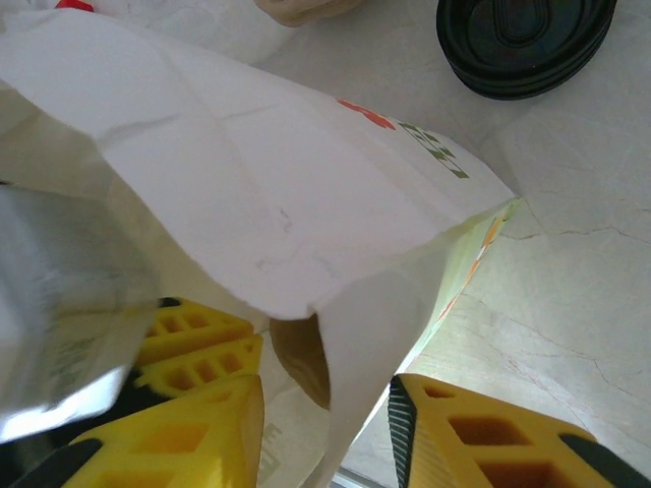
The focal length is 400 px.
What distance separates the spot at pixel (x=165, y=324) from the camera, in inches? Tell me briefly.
The distance between the lens and the spot at pixel (x=165, y=324) is 6.4in.
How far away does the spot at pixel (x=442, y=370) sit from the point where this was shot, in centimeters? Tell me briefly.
In camera coordinates, the spot at pixel (x=442, y=370) has a depth of 31.1cm.
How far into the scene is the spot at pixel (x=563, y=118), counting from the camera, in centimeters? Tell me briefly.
The distance between the lens and the spot at pixel (x=563, y=118) is 25.1cm.
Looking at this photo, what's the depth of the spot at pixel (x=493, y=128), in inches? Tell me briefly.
The spot at pixel (x=493, y=128) sits 10.7in from the camera.
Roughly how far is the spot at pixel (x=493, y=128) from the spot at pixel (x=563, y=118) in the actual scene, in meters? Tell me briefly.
The distance from the spot at pixel (x=493, y=128) to the spot at pixel (x=563, y=118) is 0.041m.
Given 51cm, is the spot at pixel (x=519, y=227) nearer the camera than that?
Yes.
